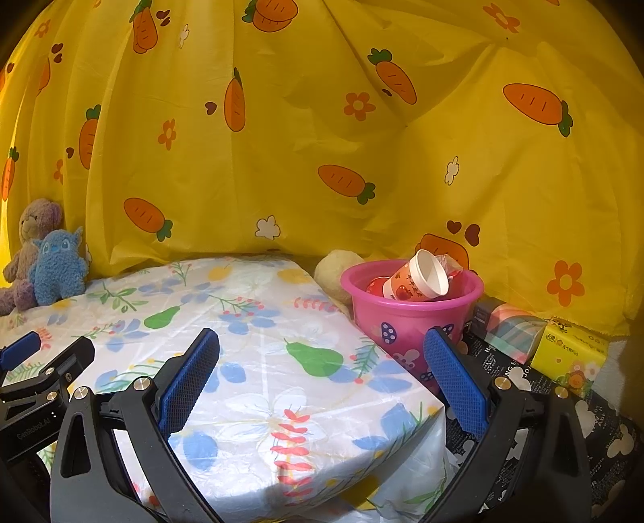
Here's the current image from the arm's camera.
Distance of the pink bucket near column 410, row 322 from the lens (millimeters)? 308
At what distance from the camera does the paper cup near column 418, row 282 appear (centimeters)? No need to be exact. 31
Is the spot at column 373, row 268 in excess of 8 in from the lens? Yes.
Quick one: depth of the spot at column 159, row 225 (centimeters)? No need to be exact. 58
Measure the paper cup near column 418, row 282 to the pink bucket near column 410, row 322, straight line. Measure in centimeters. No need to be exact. 5
